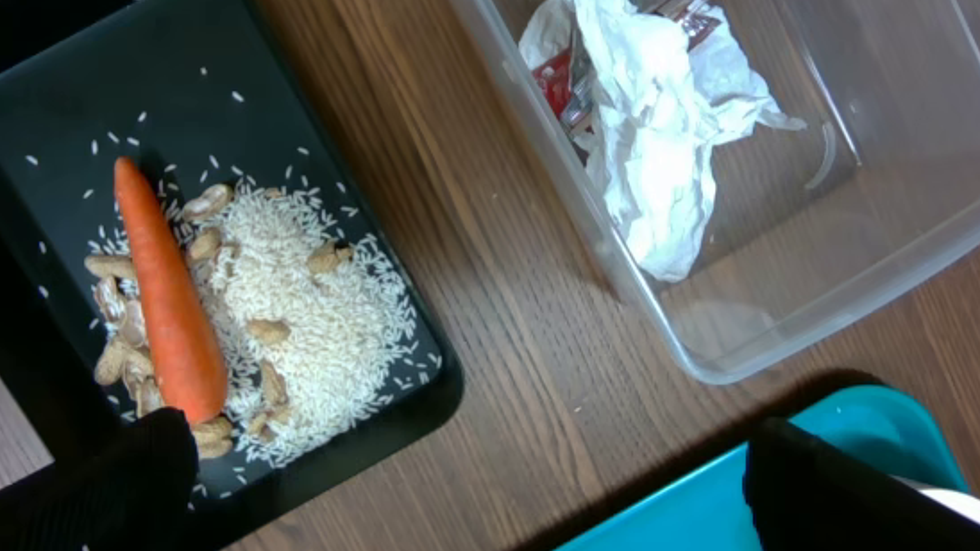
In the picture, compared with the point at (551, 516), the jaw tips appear higher.
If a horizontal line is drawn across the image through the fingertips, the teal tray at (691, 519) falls below it.
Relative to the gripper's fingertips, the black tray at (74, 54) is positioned 20.1 cm left, 2.7 cm up and 23.2 cm forward.
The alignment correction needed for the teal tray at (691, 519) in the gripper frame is 12.7 cm right and 21.9 cm down.
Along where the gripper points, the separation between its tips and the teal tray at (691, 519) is 15.5 cm.
